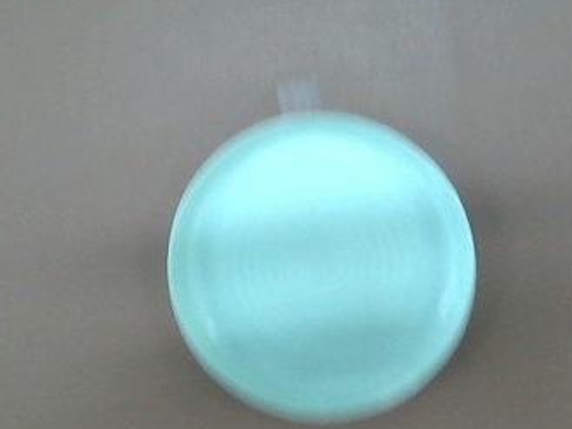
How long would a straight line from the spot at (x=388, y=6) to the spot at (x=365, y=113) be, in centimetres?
6.2 cm
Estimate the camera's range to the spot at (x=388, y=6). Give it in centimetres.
39.2 cm
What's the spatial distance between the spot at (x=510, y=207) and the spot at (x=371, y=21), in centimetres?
13.7 cm
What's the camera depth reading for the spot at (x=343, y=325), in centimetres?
41.3 cm
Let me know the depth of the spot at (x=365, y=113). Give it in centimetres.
40.1 cm
